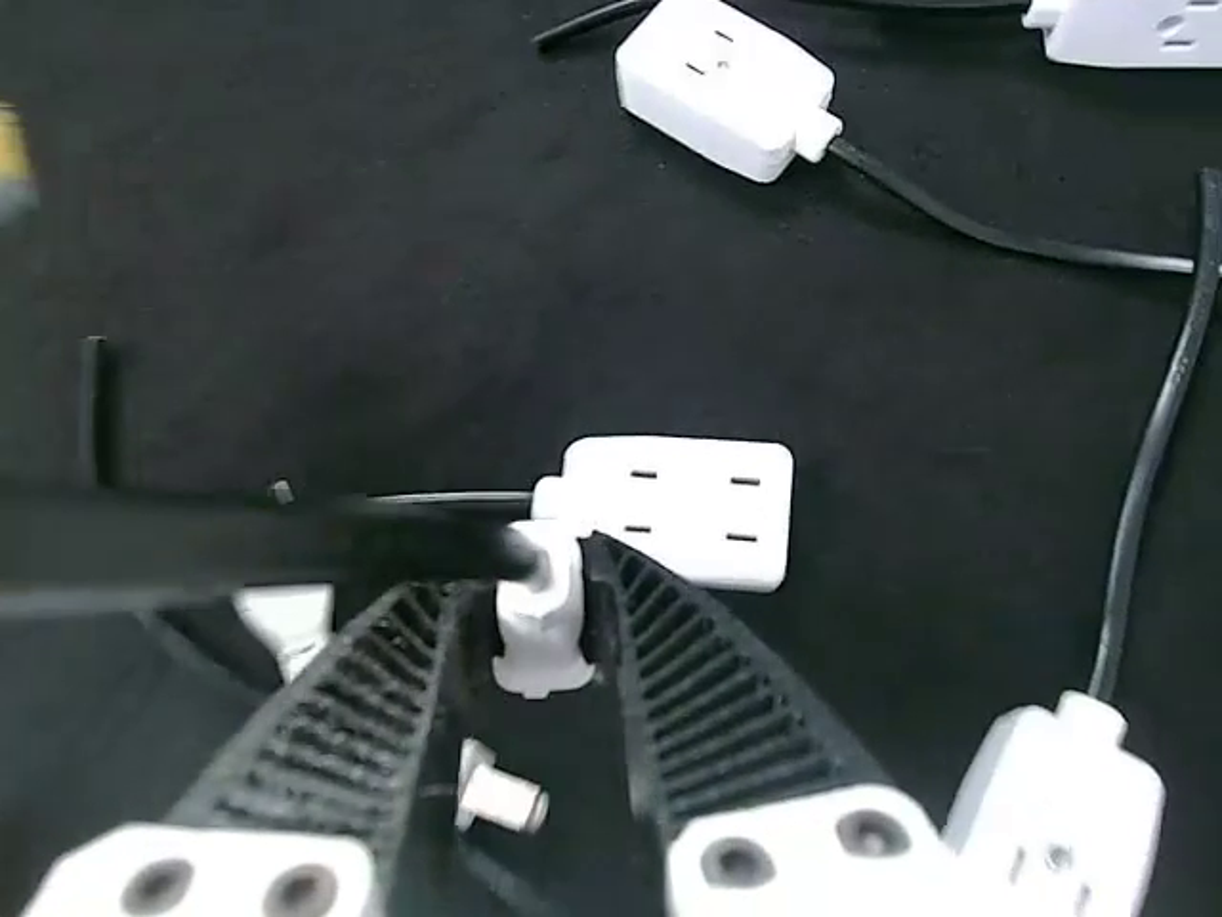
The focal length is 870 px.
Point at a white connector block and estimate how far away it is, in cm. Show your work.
Location: (701, 505)
Edge pixels: (533, 500), (788, 519)
Span in pixels = √((788 - 533)² + (519 - 500)²) = 256 px
Real span ≈ 5.4 cm
Depth = focal length · real span / span in pixels = 870 · 5.4 / 256 = 18.4 cm
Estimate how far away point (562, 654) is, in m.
0.125
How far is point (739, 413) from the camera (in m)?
0.209
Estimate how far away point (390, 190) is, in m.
0.238
